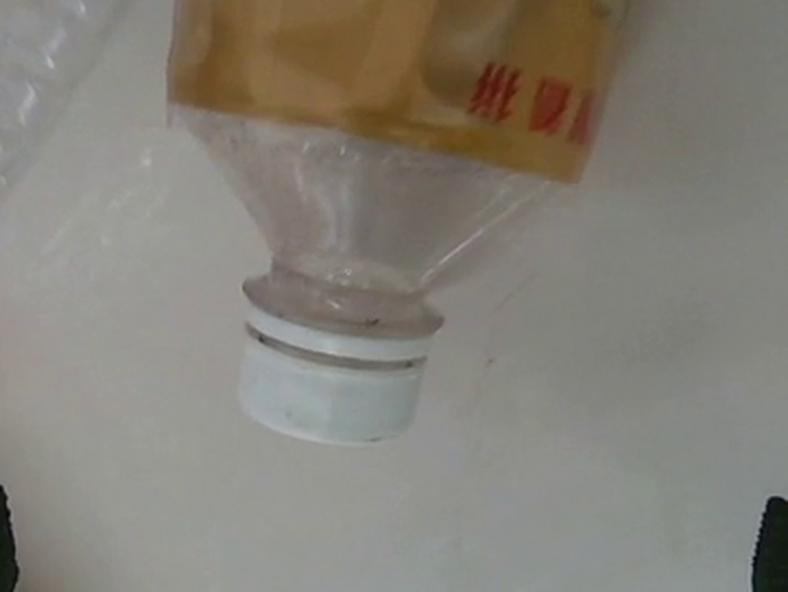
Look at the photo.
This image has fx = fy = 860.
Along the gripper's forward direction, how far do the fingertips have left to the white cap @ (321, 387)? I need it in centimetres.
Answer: 3.3 centimetres.
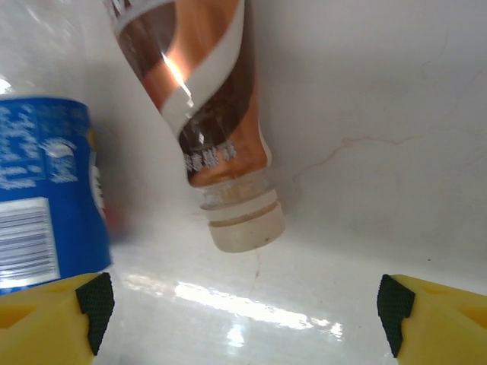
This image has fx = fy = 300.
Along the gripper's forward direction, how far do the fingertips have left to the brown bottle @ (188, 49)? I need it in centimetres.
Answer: 3.7 centimetres.
